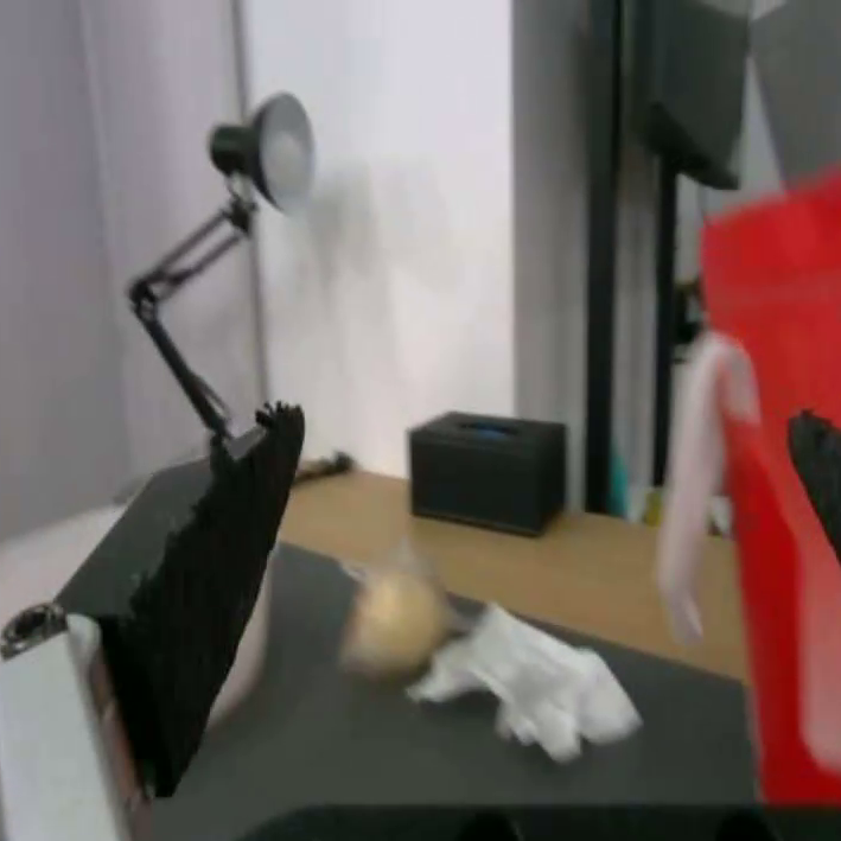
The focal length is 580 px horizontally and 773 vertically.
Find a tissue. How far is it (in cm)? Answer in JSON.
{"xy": [560, 695], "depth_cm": 44.4}
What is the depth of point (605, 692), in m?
0.45
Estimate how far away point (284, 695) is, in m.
0.48
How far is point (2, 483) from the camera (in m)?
1.07
